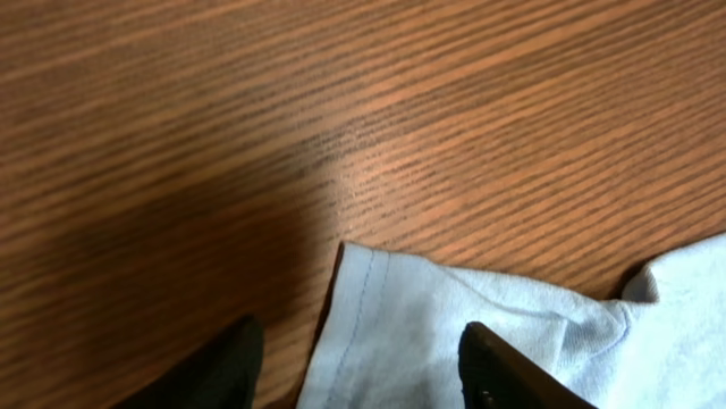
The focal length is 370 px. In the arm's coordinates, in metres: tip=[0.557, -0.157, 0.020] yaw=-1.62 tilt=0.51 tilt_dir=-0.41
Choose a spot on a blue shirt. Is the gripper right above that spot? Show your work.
Blue shirt: at (396, 318)
Where the gripper would land: (348, 312)
Error right in the picture ≈ 0.016 m
Error up in the picture ≈ -0.002 m
Picture right, in the arm's axes = (cos(yaw), sin(yaw)) = (cos(-1.62), sin(-1.62)) = (-0.049, -0.999)
Picture up, in the arm's axes = (-sin(yaw), cos(yaw)) = (0.999, -0.049)
Move = error right × picture right + error up × picture up = 0.016 × (-0.049, -0.999) + (-0.002) × (0.999, -0.049) = (-0.003, -0.016) m
New position = tip + move = (0.557, -0.157) + (-0.003, -0.016) = (0.554, -0.173) m
Distance to move = √((-0.003)² + (-0.016)²) = 0.016 m
Lined up (within 0.02 m)? 0.016 < 0.02, so yes
